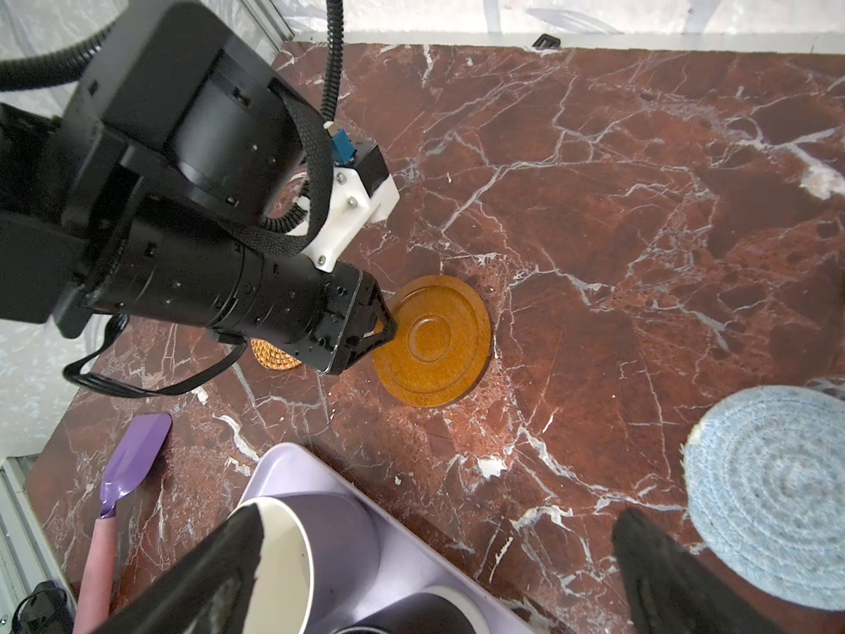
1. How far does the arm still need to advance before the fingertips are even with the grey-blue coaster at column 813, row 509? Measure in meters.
0.066 m
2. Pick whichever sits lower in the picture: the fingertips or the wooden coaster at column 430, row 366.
The fingertips
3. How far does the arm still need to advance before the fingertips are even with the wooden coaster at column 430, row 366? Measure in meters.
0.190 m
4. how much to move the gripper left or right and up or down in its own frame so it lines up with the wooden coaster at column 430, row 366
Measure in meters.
Right 0.001 m, down 0.081 m
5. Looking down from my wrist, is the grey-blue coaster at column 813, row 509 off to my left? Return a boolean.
False
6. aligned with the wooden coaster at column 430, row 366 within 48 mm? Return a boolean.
False
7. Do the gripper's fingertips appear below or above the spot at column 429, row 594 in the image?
Above
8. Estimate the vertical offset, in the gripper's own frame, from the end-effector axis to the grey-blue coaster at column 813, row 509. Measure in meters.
Down 0.086 m
